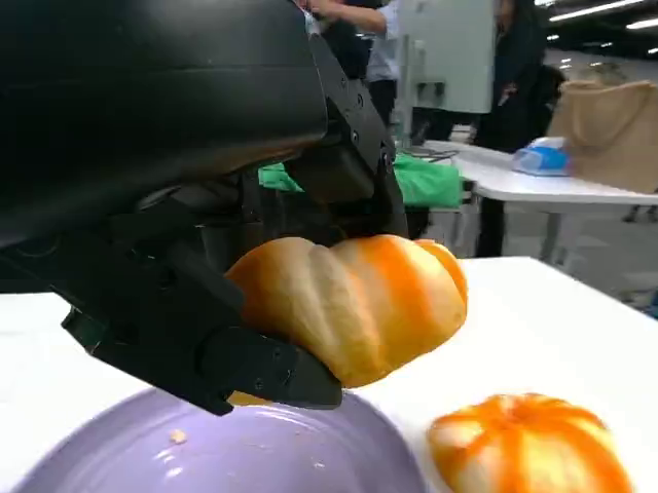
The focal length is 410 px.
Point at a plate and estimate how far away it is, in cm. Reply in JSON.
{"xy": [238, 452], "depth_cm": 23.7}
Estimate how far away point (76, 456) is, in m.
0.200
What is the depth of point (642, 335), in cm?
40.9
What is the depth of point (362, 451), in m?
0.236
